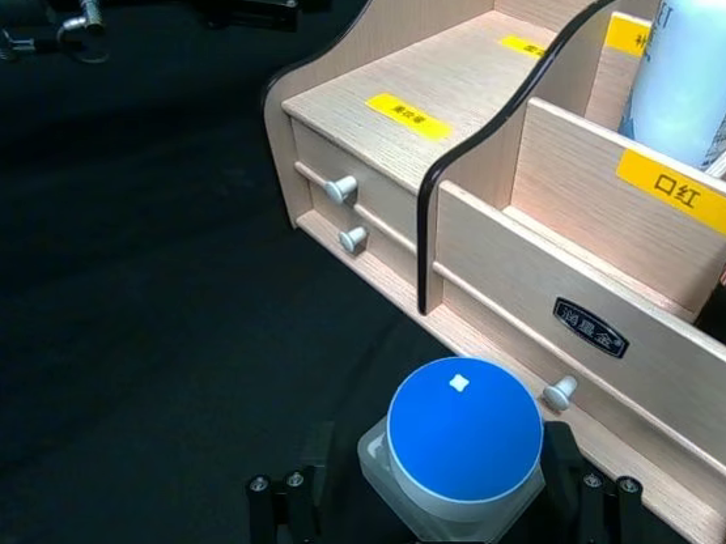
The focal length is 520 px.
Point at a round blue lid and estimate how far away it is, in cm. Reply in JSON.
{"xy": [458, 438], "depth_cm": 17.3}
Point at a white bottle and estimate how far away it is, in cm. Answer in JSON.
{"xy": [712, 59], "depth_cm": 17.7}
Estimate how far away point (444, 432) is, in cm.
17.5
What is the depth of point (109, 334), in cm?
26.8
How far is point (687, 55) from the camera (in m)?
0.180
